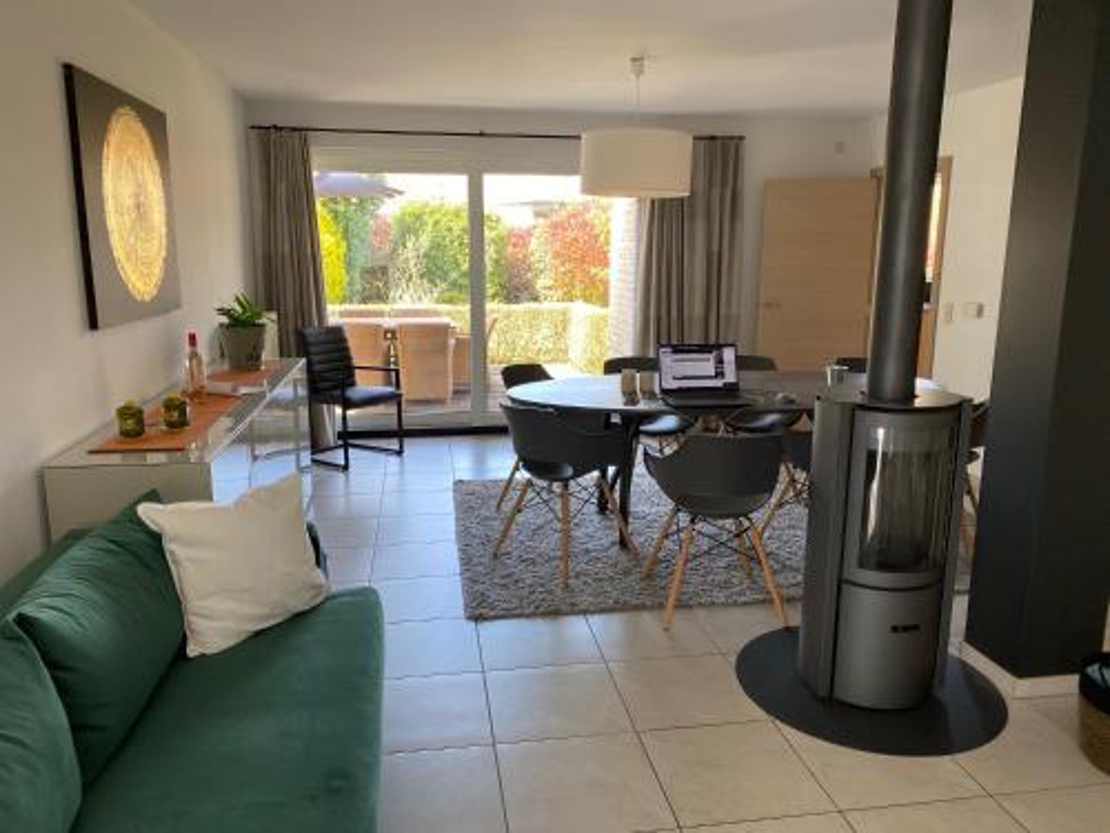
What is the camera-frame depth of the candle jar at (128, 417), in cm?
286.9
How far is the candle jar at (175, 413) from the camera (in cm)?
302.7
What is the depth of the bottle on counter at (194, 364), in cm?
375.4
